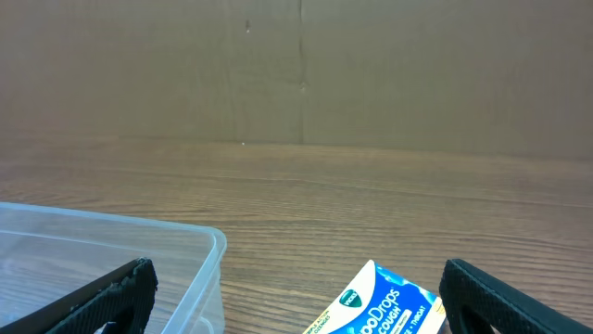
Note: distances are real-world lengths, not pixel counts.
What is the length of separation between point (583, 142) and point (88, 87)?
100.4cm

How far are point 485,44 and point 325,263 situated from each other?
45.4cm

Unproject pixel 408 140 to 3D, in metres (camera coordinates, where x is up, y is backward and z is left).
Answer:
(0.050, -0.598, -0.228)

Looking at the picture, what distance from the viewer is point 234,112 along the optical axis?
2.085 ft

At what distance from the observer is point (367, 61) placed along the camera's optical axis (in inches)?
21.52

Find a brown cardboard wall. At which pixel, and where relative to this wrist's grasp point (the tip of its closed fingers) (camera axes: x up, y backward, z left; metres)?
(296, 64), offset (0.227, -0.476, -0.006)

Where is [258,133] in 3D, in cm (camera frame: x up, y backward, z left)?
(7.0, -64.8, 7.7)

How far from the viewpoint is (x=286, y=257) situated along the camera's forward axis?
1.151 ft

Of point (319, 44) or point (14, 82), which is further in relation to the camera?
point (14, 82)

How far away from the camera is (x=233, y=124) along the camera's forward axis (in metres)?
0.649

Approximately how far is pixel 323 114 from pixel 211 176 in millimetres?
250

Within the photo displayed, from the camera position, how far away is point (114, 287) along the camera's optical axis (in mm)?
76

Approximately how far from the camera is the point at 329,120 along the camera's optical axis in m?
0.607

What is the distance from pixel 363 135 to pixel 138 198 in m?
0.425

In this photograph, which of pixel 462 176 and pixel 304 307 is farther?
pixel 462 176

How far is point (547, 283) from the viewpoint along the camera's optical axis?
0.308m

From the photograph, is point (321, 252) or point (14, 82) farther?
point (14, 82)

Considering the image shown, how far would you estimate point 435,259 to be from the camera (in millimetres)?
342
